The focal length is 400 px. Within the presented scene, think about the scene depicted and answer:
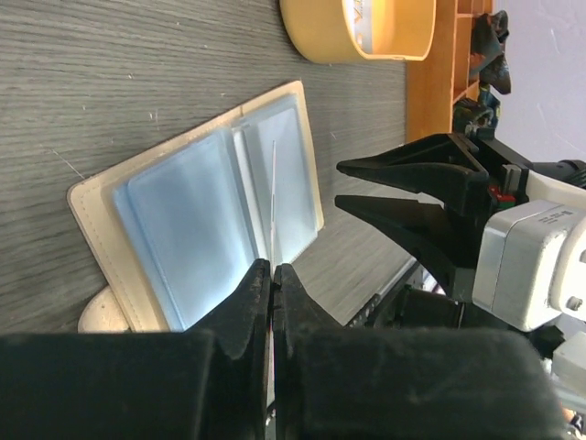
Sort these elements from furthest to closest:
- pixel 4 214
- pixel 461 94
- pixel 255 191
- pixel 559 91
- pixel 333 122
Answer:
pixel 559 91
pixel 461 94
pixel 333 122
pixel 255 191
pixel 4 214

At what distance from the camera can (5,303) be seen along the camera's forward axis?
0.397ft

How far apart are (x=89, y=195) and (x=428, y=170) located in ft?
0.565

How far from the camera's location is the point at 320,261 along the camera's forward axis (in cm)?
31.3

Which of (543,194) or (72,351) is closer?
(72,351)

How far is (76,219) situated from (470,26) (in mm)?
477

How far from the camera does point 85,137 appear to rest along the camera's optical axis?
0.138m

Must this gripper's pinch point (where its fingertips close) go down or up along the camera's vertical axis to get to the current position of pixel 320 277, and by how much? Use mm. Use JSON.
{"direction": "down", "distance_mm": 27}

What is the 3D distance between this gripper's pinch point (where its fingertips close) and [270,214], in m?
0.087

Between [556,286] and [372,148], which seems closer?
[556,286]

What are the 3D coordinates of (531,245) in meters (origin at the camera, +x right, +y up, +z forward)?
(0.082, -0.009, 0.140)

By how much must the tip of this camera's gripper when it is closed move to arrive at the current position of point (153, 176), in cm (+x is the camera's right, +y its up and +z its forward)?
(-5.0, 3.7, 1.4)

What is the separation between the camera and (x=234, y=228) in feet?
0.688

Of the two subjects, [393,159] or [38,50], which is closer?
[38,50]

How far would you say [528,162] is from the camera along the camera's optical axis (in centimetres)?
20.7

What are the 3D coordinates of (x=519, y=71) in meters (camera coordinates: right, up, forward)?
(0.349, 0.228, 0.621)

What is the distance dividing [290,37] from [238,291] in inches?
6.92

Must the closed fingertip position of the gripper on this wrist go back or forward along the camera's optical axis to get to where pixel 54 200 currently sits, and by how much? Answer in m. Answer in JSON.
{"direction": "back", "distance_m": 0.019}

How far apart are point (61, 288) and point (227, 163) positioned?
0.095 m

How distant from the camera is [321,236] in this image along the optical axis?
31.0cm

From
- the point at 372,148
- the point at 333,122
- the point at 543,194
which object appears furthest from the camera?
the point at 372,148

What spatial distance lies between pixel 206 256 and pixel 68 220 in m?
0.071

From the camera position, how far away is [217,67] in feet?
0.620

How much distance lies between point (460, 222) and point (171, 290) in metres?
0.170

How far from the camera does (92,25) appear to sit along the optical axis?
135 mm

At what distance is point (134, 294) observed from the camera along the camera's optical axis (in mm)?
162

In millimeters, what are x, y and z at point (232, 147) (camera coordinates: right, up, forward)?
(-31, 37, 199)
